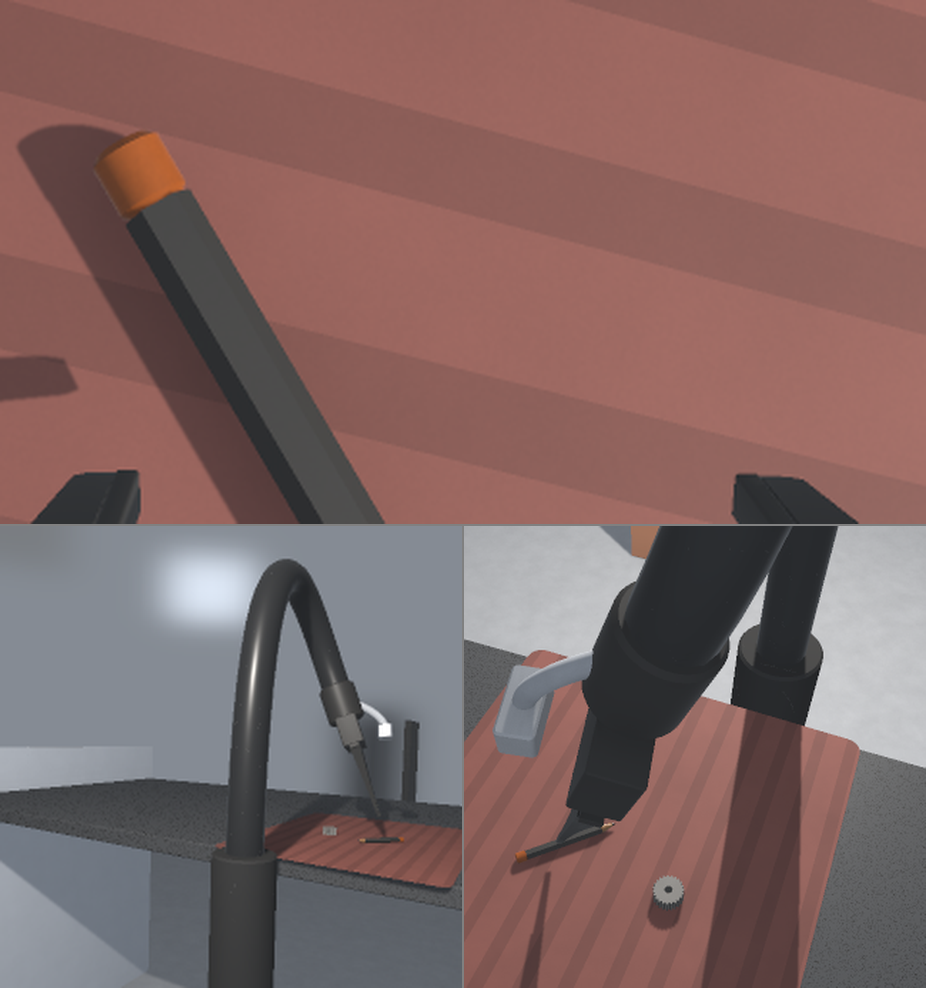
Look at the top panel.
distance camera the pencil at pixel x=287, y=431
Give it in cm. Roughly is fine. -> 17
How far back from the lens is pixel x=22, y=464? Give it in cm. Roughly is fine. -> 17
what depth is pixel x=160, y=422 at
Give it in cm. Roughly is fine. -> 17
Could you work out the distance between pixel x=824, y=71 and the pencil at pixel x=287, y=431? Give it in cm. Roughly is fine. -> 9
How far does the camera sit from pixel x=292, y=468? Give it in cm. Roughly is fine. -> 17
